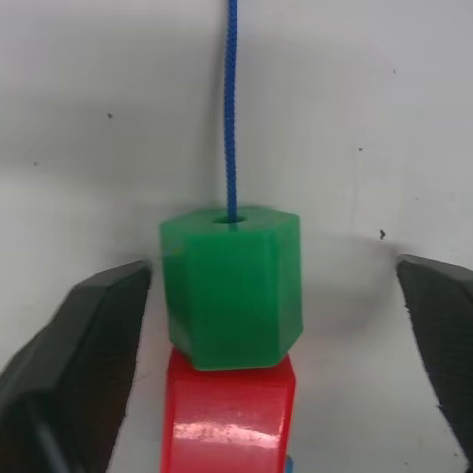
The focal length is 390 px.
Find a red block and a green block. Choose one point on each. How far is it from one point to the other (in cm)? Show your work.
Red block: at (228, 419), depth ≈ 8.8 cm
Green block: at (231, 284), depth ≈ 7.9 cm
Gap across the image ≈ 3.2 cm
Depth gap = 8.8 - 7.9 = 0.9 cm
Straight-line distance = √(gap across the image² + depth gap²) = √(3.2² + 0.9²) = 3.3 cm
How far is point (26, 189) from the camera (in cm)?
10.4
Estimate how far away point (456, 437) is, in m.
0.075
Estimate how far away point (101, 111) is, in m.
0.100
